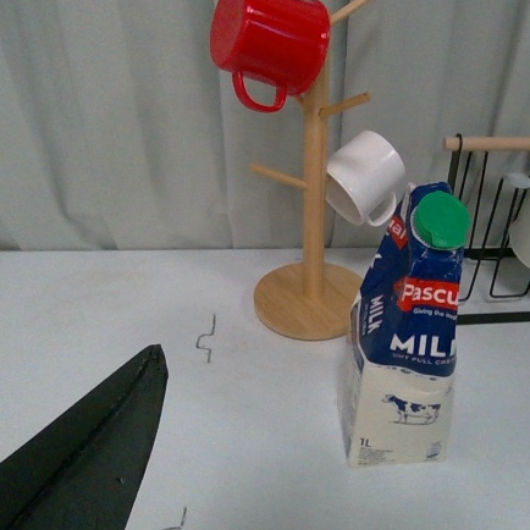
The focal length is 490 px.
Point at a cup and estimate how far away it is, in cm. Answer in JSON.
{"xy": [268, 32], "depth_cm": 33.8}
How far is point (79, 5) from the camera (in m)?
0.43
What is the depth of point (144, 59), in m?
0.46
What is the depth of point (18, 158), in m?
0.51
